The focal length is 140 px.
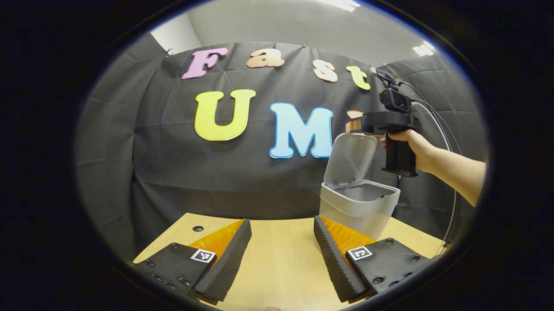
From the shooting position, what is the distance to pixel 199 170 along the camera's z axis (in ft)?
2.17

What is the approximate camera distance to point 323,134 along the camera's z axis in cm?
77.0

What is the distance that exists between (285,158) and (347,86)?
83.3 centimetres

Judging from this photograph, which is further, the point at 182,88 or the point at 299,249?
the point at 182,88

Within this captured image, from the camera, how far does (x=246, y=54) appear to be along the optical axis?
29.57 inches

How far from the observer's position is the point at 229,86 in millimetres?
714

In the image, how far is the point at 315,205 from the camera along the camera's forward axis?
29.41 inches

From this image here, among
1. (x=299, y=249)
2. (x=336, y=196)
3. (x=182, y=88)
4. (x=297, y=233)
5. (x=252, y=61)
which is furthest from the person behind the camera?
(x=252, y=61)

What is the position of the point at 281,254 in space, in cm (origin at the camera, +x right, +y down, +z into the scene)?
(2.3, 41.5, 40.7)

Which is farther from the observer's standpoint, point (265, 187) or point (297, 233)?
point (265, 187)

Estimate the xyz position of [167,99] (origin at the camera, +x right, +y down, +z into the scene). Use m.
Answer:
(-0.720, -0.443, 0.629)

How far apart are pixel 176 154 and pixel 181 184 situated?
19.5 centimetres

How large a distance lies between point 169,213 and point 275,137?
877mm

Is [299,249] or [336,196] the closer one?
[336,196]

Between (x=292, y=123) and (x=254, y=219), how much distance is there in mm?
648

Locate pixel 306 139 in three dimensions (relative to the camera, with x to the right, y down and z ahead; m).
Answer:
(0.171, -0.119, 0.751)

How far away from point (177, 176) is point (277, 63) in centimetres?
107.7

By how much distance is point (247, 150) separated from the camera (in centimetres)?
70.1

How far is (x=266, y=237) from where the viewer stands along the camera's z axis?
1.711 feet

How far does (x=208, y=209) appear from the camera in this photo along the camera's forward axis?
670 millimetres

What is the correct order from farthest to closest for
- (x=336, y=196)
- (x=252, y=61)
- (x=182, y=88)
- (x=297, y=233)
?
1. (x=252, y=61)
2. (x=182, y=88)
3. (x=297, y=233)
4. (x=336, y=196)

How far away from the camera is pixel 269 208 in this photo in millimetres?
712

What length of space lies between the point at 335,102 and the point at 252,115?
57.1 cm
